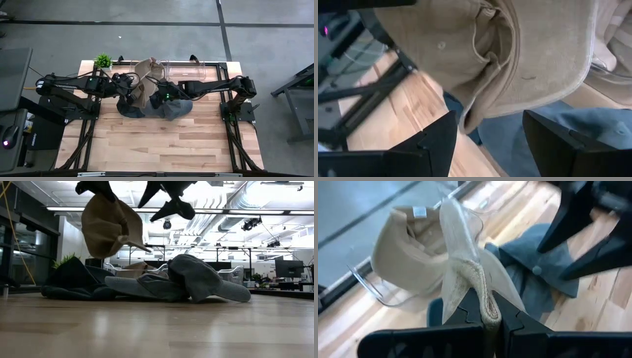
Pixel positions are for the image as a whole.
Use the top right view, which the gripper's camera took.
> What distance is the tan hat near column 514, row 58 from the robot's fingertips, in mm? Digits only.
84
